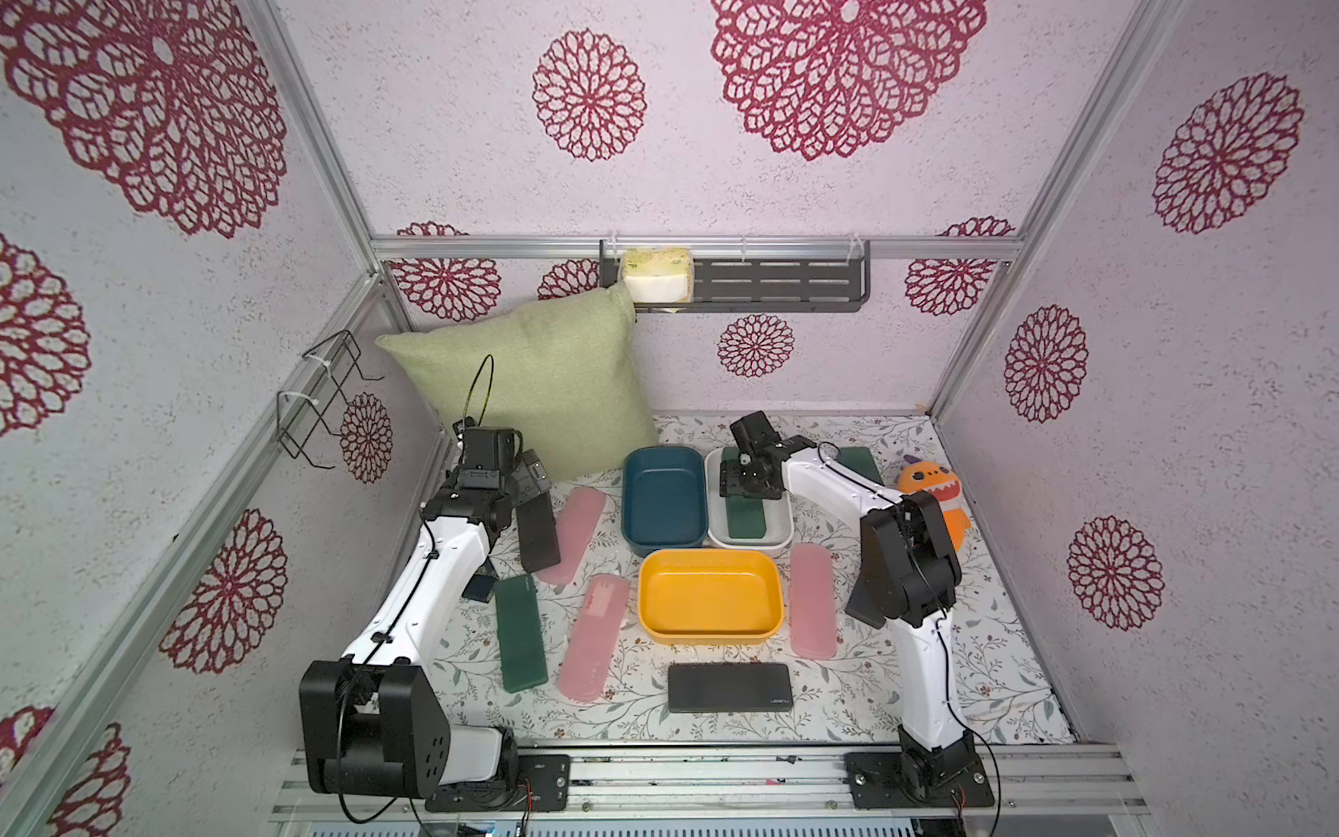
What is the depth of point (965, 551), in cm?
100.2
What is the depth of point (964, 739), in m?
0.654
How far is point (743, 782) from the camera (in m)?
0.766
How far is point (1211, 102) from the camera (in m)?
0.648
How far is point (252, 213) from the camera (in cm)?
69.7
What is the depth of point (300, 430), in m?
0.738
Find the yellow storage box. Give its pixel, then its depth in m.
(687, 596), 0.947 m
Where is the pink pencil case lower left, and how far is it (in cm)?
(588, 654), 87.6 cm
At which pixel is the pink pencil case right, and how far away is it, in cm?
(812, 626), 90.8 cm
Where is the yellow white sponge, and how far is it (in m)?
(657, 274), 0.917 m
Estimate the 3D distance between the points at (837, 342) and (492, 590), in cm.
87.7
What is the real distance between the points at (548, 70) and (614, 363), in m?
0.434
